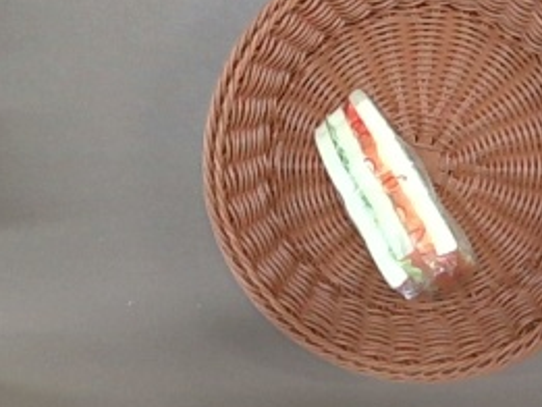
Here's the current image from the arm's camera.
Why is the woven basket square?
The woven basket is actually round, not square.
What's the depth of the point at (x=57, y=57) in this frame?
About 62.9 cm.
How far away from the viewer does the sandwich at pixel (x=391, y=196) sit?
About 49.6 cm.
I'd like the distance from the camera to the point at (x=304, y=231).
About 59.5 cm.
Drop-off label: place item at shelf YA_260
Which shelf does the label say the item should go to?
Shelf YA_260
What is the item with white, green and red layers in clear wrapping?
It looks like a wrapped sandwich.
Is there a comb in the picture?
No, there isn't.
